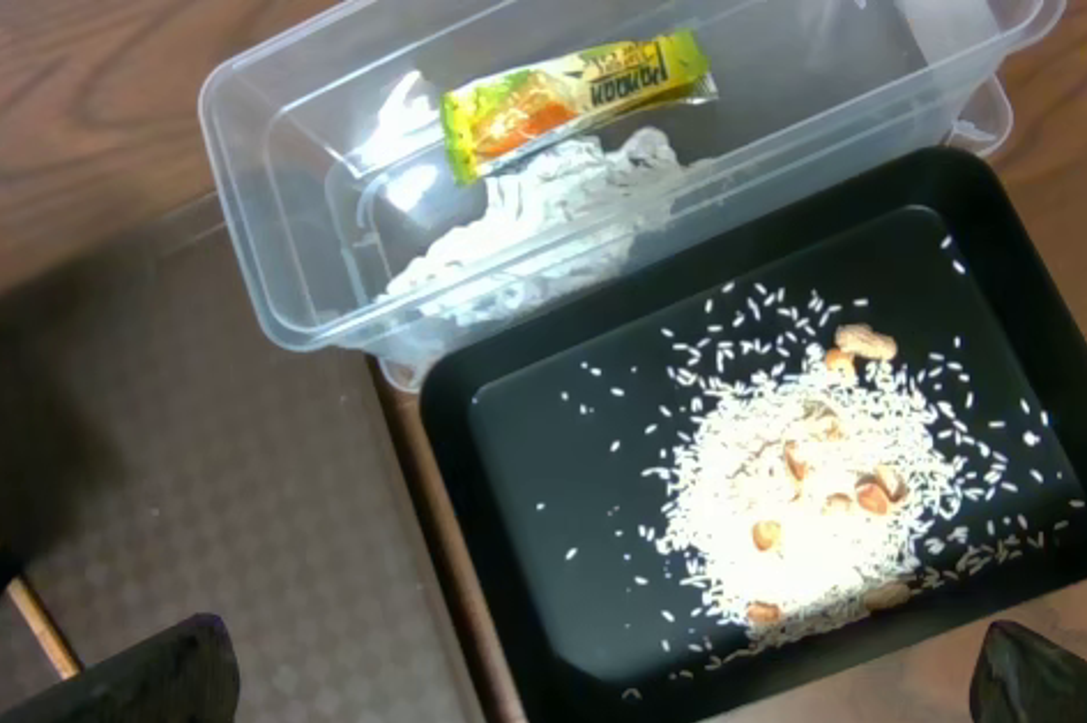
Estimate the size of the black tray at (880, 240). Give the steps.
True span ≈ 27.5 cm
Opposite edges: (475, 564), (1078, 336)
Span in pixels = sqrt((1078 - 475)^2 + (564 - 336)^2) = 645 px
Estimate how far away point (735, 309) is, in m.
0.36
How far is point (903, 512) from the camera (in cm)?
33.6
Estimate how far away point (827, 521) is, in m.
0.34
